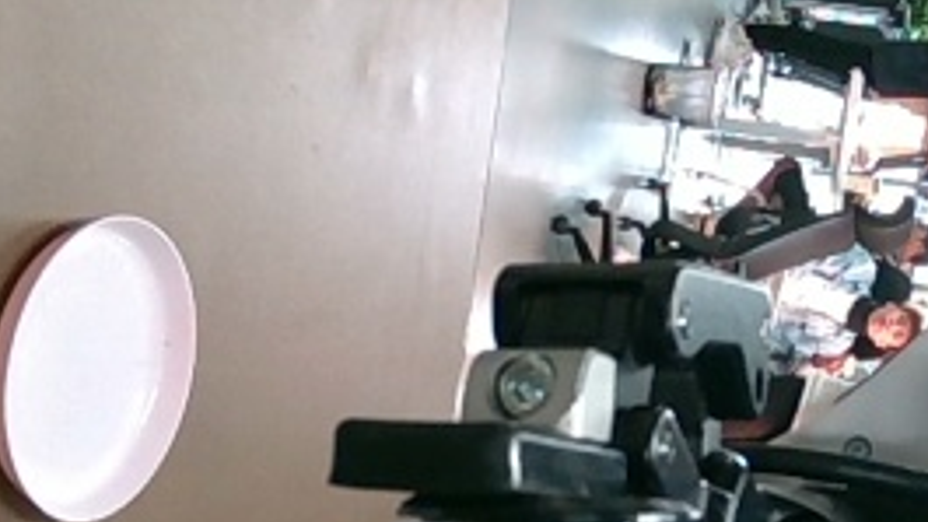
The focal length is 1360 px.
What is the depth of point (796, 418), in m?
0.352
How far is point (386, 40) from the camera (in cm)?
118.2
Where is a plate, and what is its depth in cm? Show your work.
Location: (92, 362)
Endpoints: (91, 222), (91, 520)
Apparent size = 520 − 222 = 298 px
Actual size ≈ 18.4 cm
Depth = focal length × actual size ÷ apparent size = 1360 × 18.4 ÷ 298 = 84.0 cm
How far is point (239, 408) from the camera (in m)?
1.026
